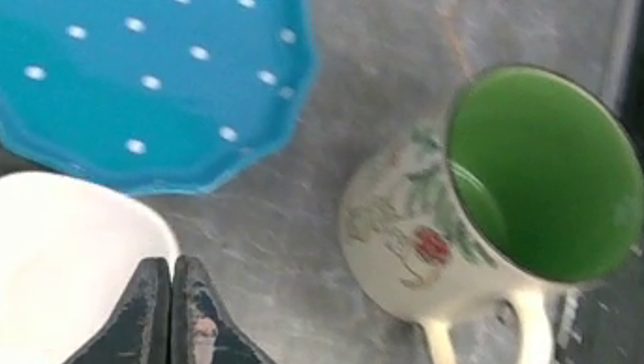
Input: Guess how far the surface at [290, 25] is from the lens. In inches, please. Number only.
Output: 18.0
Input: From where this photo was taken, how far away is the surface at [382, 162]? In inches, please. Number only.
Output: 16.3
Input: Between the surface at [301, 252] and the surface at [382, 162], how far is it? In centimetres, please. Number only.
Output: 6.5
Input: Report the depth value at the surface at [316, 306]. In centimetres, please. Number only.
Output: 42.7
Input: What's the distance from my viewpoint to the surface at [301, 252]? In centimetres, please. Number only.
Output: 43.3
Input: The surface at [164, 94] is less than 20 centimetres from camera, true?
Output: No.
